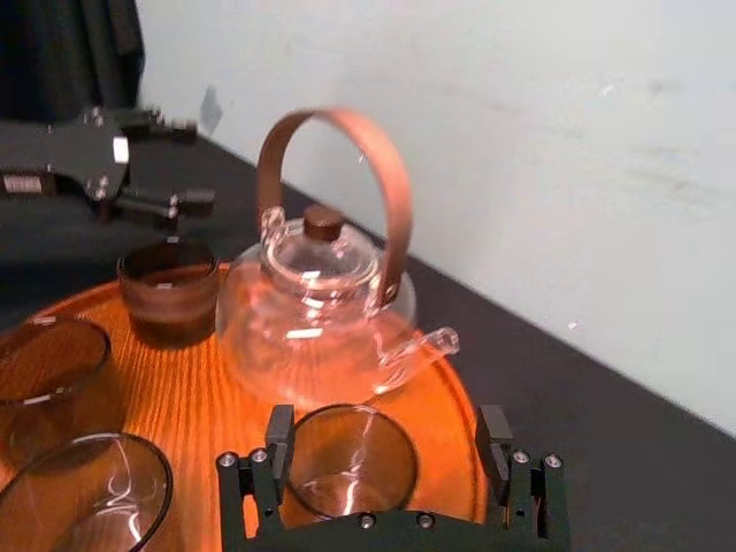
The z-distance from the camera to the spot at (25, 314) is 0.358m.
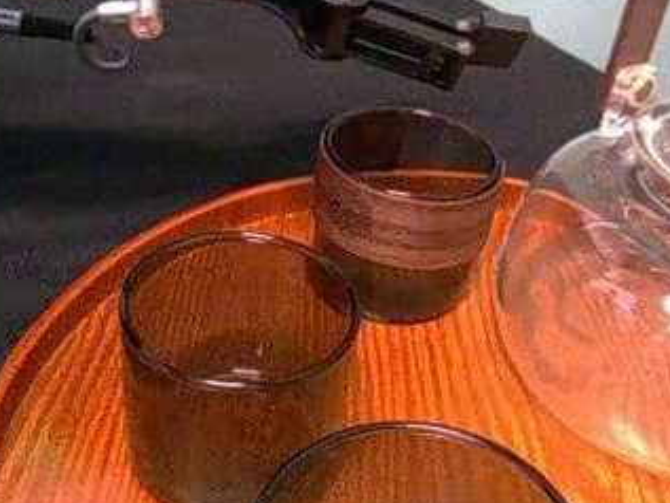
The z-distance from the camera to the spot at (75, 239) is 0.355m.
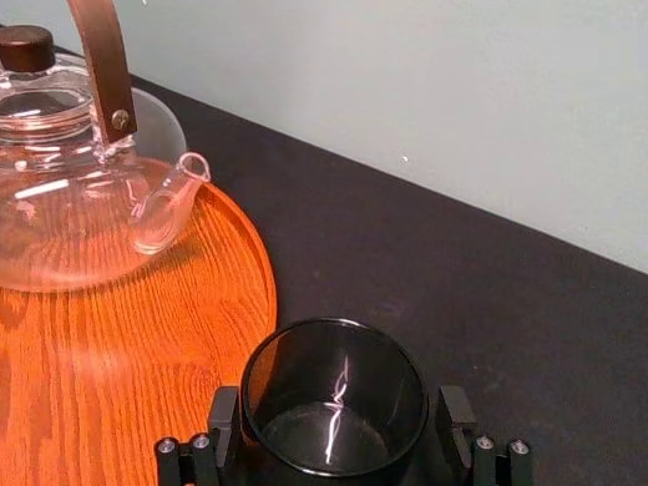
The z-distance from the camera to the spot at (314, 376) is 0.207m.
